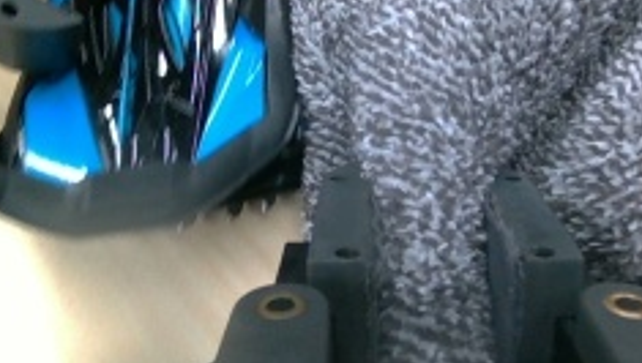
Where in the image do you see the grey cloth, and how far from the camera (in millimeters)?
[501, 55], 79 millimeters

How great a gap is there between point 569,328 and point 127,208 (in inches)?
3.08

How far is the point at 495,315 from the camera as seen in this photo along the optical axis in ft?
0.24

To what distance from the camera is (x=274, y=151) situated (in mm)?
104

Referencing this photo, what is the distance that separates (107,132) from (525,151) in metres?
0.08

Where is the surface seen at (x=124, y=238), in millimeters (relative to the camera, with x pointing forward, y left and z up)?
(146, 46, -14)

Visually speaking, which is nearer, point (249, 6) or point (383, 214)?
point (383, 214)

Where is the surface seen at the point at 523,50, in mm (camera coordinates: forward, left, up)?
(80, -28, 18)

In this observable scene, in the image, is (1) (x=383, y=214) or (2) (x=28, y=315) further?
(2) (x=28, y=315)

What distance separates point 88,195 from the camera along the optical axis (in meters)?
0.11

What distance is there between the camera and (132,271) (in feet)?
0.47

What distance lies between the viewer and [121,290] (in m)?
0.14

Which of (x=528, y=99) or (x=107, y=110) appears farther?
(x=107, y=110)

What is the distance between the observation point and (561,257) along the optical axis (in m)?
0.07

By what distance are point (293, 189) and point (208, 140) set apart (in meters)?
0.03

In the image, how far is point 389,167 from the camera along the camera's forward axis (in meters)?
0.08

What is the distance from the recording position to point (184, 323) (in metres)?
0.13

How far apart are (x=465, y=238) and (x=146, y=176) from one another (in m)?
0.06
